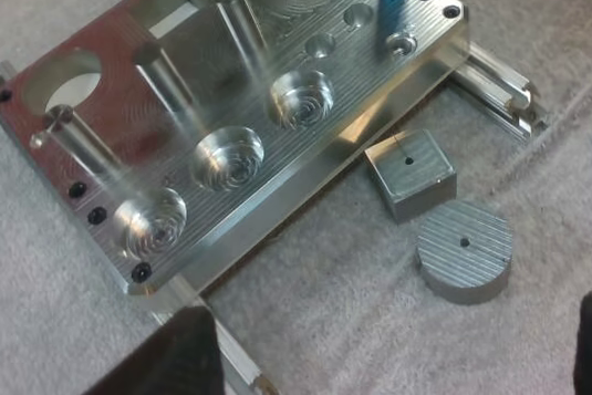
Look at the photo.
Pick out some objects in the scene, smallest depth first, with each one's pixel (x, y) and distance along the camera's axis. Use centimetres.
- metal plate with holes: [464, 249]; 35.0 cm
- metal plate with holes: [413, 175]; 37.7 cm

